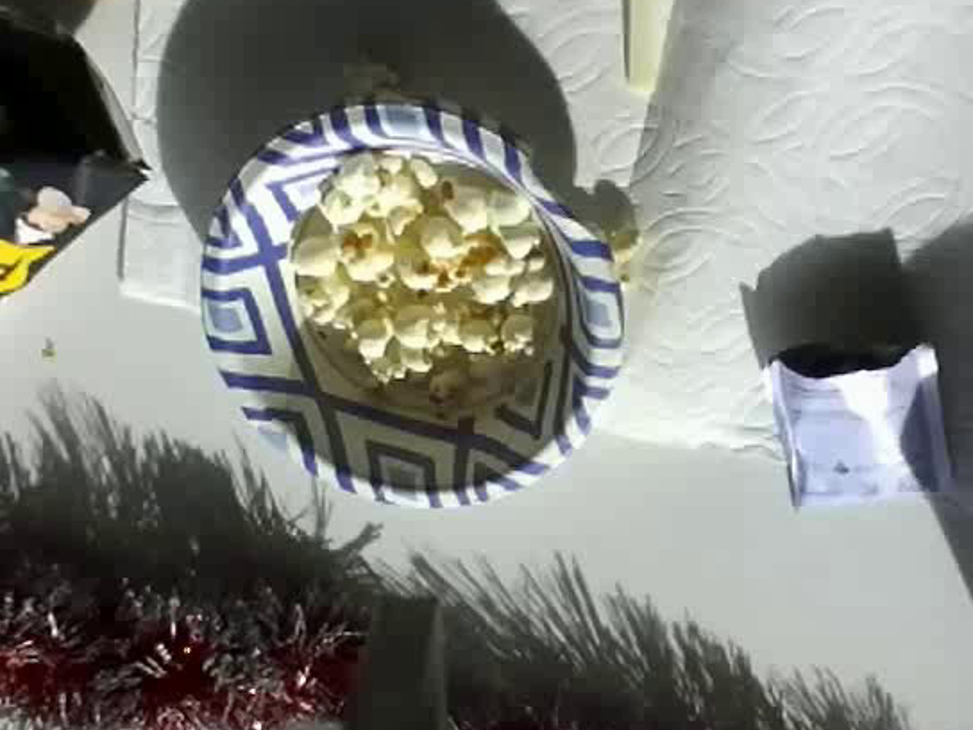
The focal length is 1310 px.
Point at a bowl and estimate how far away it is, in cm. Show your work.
Location: (405, 453)
Endpoints: (244, 166), (577, 444)
Apparent size = √((577 − 244)² + (444 − 166)²) = 434 px
Actual size ≈ 14.9 cm
Distance from the camera = focal length × actual size ÷ apparent size = 1310 × 14.9 ÷ 434 = 45.0 cm
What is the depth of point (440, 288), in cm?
48.0
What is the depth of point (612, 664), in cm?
56.8
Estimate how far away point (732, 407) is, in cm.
50.0
